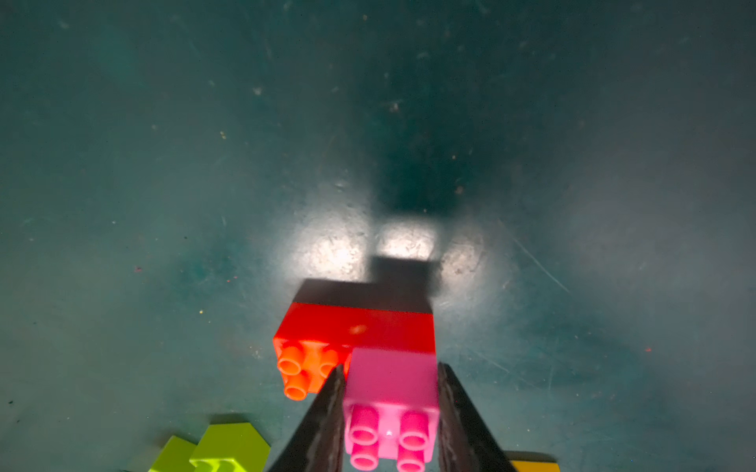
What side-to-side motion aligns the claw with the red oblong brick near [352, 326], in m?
left by 0.013 m

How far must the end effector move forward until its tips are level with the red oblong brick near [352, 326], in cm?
approx. 2.0 cm

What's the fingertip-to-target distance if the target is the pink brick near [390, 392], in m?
approx. 0.011 m

